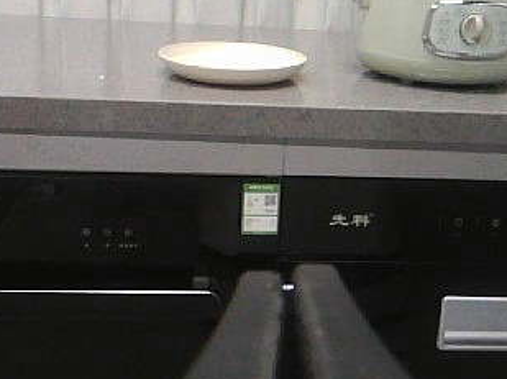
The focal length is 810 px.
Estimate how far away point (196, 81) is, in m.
1.02
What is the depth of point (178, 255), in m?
0.97
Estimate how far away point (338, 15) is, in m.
1.54
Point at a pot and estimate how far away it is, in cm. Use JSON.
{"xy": [432, 33], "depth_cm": 102.1}
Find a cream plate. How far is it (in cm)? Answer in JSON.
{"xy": [217, 69], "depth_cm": 97.8}
